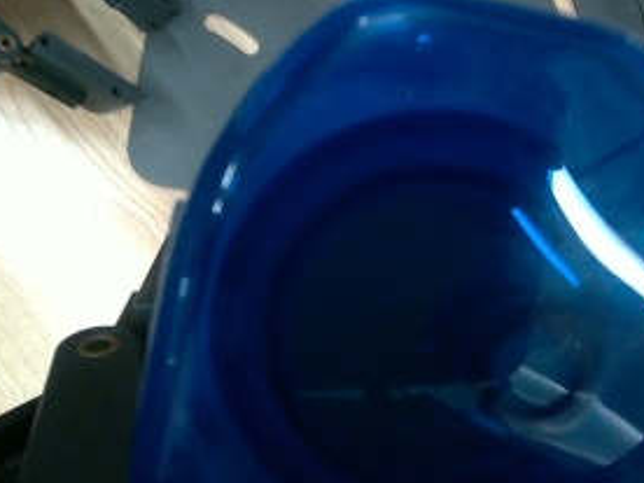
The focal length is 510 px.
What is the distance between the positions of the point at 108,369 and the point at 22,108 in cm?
17.4

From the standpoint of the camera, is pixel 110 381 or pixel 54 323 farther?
pixel 54 323

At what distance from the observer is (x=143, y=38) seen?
20.1 centimetres

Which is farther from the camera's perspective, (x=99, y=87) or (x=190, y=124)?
(x=190, y=124)

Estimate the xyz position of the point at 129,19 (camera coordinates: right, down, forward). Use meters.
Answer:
(-0.076, -0.087, 0.190)

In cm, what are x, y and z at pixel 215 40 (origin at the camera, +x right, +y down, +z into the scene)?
(-4.4, -8.3, 20.4)

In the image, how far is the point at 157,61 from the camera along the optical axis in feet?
0.659

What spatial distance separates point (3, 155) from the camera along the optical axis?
194 mm

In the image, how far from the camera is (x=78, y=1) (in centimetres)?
19.7

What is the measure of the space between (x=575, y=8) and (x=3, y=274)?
0.261 m

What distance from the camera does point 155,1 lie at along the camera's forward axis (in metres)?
0.182

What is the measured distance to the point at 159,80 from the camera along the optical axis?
0.659 ft

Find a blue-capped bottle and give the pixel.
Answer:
(451, 276)

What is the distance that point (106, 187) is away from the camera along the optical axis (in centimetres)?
19.9

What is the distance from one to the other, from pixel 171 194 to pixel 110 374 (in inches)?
5.70

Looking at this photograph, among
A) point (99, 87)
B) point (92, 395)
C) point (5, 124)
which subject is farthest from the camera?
point (5, 124)

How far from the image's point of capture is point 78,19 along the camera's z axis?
0.647 ft
